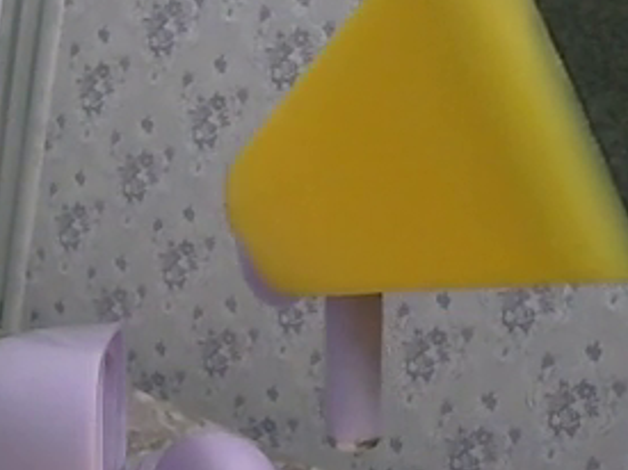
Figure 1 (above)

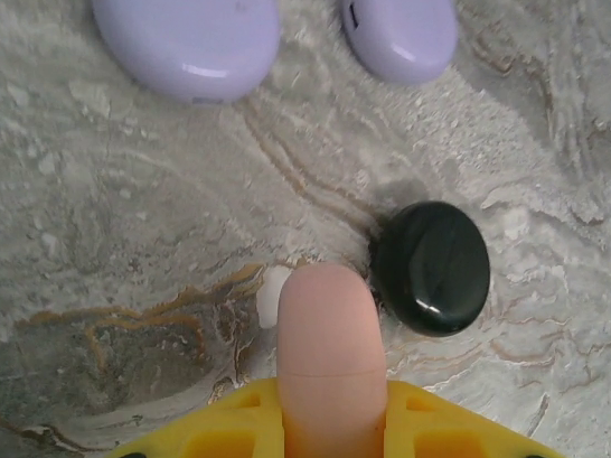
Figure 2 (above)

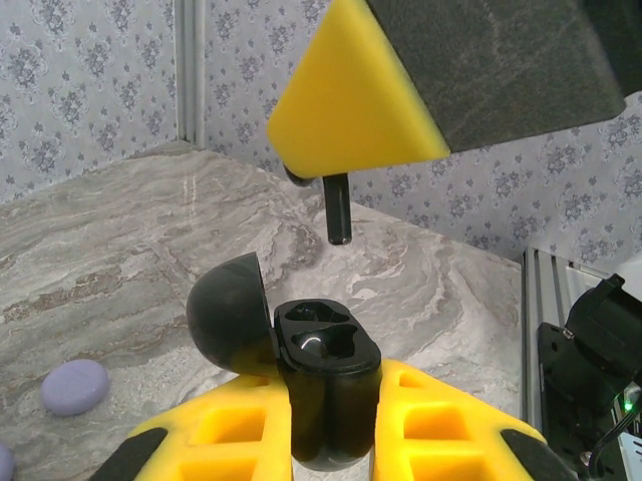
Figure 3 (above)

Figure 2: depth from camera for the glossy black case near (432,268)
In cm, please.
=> 14.6
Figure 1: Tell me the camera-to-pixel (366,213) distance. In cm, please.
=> 8.6
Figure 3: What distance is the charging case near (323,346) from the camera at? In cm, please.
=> 8.6
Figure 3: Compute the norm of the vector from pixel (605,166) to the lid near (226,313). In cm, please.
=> 70.7
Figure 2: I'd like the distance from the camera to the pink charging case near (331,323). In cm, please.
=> 7.8
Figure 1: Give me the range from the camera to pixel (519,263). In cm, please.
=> 7.8
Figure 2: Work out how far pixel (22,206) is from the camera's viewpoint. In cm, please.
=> 10.5
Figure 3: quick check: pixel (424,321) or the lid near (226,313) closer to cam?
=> lid near (226,313)
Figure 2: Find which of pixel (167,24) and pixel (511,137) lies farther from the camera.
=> pixel (511,137)
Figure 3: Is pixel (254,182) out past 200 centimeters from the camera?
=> No
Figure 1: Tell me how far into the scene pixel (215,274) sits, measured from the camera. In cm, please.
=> 78.9
